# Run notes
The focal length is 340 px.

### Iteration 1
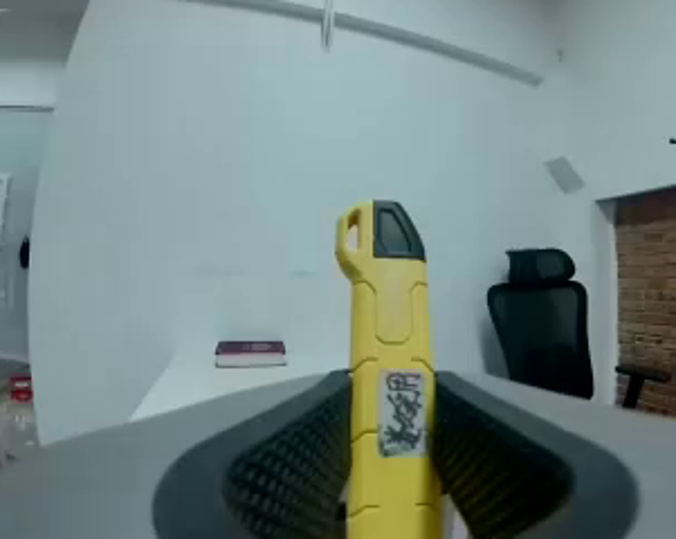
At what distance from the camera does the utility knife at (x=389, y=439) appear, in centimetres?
11 cm
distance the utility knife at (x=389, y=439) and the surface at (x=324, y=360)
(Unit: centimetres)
112 cm
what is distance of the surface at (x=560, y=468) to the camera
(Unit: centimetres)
6 cm

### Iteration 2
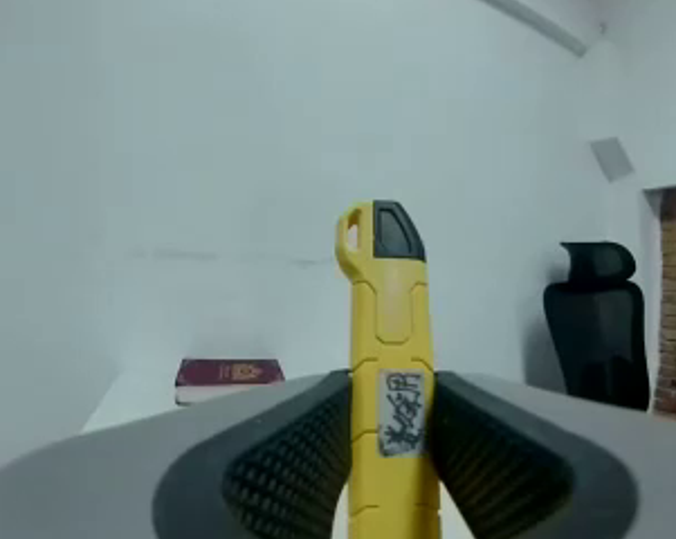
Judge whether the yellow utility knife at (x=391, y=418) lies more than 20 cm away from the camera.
No

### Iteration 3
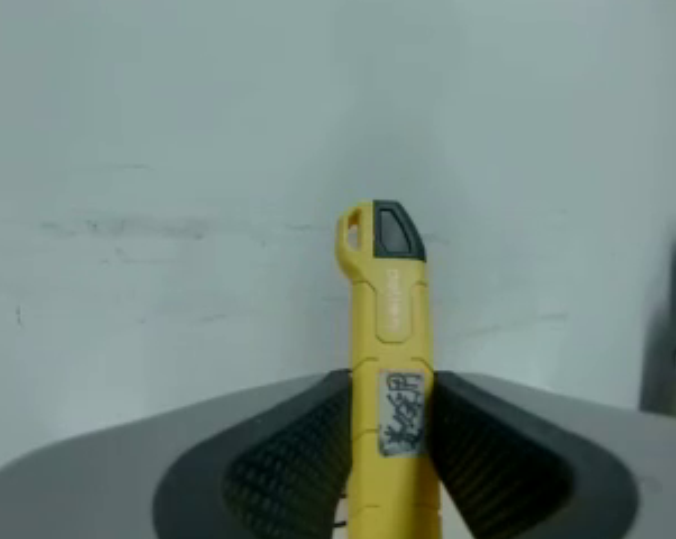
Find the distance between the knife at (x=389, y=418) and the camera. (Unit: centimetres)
11 cm
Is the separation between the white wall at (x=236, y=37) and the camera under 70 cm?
Yes
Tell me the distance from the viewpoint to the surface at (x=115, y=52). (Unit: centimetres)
33 cm
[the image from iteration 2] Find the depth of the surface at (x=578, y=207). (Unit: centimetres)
123 cm
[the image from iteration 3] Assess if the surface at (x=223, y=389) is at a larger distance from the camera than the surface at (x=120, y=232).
Yes
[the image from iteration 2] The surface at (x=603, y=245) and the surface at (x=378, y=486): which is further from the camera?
The surface at (x=603, y=245)
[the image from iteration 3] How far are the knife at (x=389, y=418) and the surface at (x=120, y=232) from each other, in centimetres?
39 cm
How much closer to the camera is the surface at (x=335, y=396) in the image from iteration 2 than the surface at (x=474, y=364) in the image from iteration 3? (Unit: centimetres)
42 cm
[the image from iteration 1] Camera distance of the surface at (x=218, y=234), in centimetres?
122 cm
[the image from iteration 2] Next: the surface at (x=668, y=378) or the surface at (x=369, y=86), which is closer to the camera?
The surface at (x=369, y=86)
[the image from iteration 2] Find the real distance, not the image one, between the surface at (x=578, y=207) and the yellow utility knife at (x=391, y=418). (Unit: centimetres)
154 cm
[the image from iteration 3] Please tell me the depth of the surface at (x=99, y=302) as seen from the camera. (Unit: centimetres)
38 cm
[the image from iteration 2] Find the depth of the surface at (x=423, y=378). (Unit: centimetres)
11 cm
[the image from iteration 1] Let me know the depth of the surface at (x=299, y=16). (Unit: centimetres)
125 cm
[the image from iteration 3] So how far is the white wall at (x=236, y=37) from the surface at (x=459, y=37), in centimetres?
35 cm
